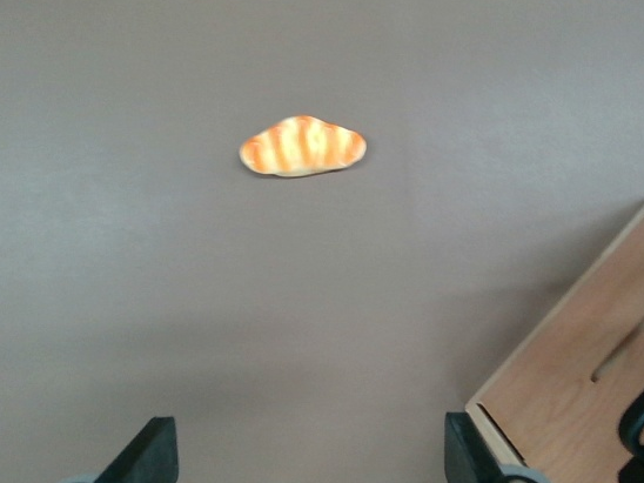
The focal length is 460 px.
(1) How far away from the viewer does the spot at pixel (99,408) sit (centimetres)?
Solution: Approximately 54.3 centimetres.
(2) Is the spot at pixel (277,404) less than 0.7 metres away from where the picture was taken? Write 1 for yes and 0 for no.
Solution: 1
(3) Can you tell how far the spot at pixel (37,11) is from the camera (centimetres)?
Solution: Approximately 53.1 centimetres.
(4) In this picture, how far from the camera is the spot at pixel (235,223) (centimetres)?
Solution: Close to 52.9 centimetres.
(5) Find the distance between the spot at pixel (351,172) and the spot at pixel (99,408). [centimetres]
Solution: I'd say 40.7 centimetres.
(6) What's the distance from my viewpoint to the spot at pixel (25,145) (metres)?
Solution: It's about 0.536 metres away.
